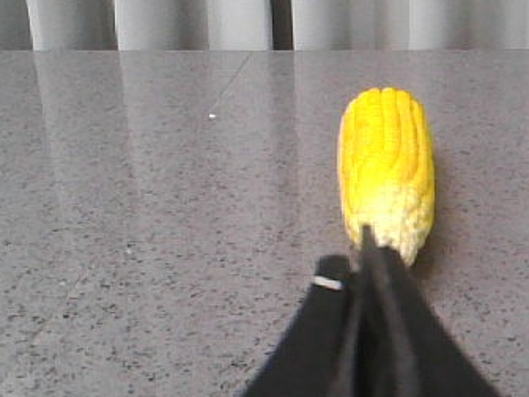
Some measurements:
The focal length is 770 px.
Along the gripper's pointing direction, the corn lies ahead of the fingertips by 22.4 centimetres.
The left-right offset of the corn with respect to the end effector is 1.2 centimetres to the right.
